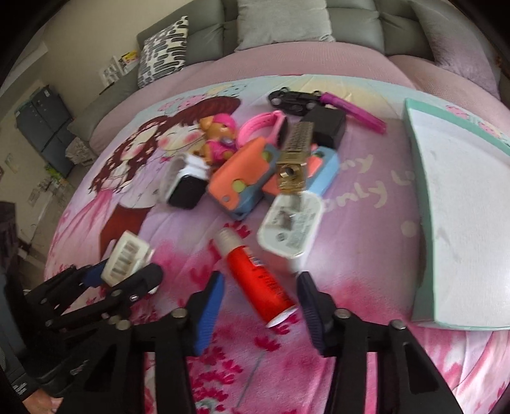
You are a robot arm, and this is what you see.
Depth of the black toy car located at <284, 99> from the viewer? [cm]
20 centimetres

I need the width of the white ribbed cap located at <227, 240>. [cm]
2 centimetres

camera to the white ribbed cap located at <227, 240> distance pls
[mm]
133 millimetres

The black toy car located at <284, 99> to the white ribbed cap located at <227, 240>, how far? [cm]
18 centimetres

